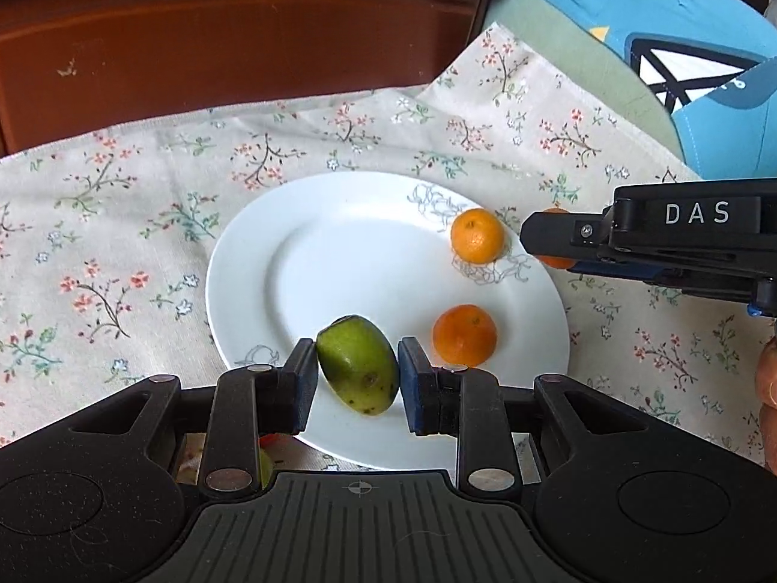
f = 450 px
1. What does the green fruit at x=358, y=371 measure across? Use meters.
The green fruit at x=358, y=371: about 0.024 m.
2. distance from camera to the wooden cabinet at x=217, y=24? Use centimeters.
The wooden cabinet at x=217, y=24 sits about 28.7 cm away.
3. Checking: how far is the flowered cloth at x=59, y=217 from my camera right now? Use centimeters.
Roughly 24.3 cm from the viewpoint.
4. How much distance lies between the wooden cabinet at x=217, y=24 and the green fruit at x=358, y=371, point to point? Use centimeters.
The distance is about 26.9 cm.
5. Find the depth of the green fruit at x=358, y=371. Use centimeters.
13.9 cm or so.
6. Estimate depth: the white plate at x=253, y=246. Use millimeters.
It's roughly 244 mm from the lens.
